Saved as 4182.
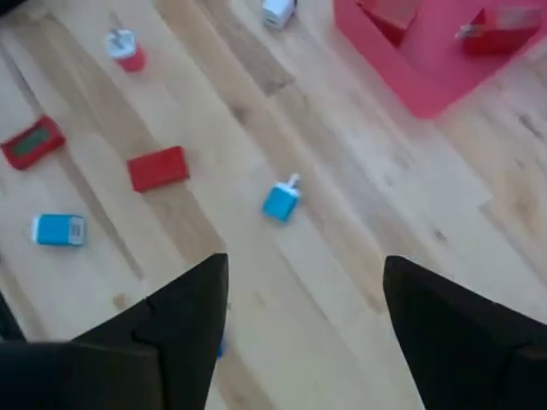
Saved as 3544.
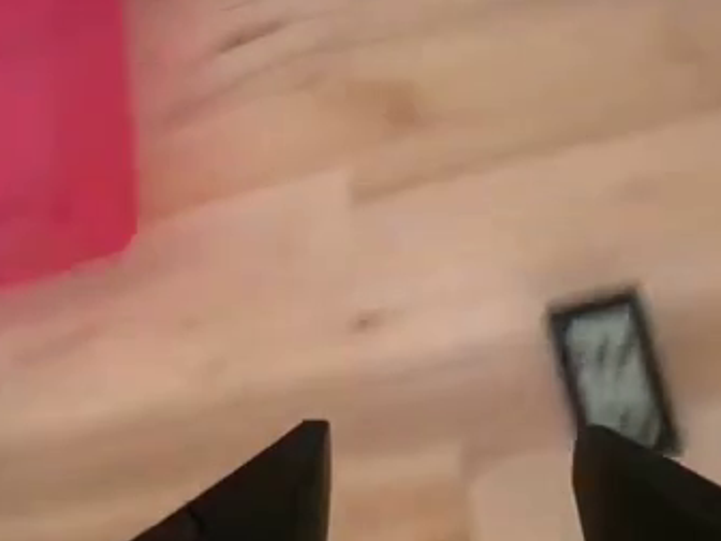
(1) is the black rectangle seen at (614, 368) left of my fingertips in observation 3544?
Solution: no
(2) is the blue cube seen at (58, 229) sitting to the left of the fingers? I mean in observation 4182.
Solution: yes
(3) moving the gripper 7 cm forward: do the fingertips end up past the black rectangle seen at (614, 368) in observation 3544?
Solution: no
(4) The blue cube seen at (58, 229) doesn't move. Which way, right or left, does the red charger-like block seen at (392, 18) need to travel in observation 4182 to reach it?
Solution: left
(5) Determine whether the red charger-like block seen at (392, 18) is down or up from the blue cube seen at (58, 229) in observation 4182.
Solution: up
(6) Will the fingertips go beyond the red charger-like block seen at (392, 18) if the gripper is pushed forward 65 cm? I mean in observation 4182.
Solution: yes
